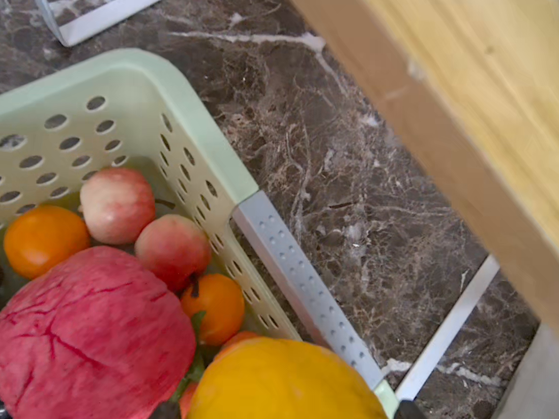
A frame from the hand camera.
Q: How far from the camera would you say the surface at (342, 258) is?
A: About 220 millimeters
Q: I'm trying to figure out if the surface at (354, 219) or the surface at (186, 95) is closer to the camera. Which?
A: The surface at (186, 95)
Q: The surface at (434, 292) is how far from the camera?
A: About 235 millimeters
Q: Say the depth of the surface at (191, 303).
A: About 157 millimeters
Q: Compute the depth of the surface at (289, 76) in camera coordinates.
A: About 242 millimeters
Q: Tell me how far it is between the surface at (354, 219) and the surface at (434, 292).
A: About 75 millimeters
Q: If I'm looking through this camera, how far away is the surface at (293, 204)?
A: About 219 millimeters
